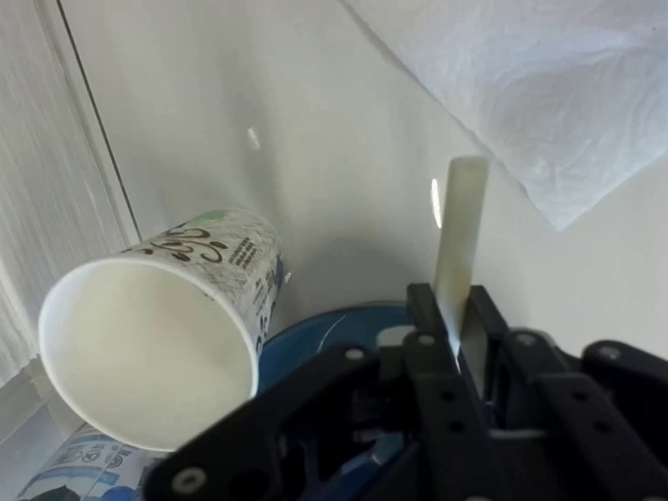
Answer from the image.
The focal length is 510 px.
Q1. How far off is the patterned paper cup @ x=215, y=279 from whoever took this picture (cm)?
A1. 20.3

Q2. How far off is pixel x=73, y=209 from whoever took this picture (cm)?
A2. 27.7

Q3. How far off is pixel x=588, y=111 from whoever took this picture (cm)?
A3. 25.2

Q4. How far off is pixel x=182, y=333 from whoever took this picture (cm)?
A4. 28.2

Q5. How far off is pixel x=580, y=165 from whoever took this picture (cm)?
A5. 26.3

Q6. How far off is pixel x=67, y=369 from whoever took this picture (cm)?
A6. 21.9

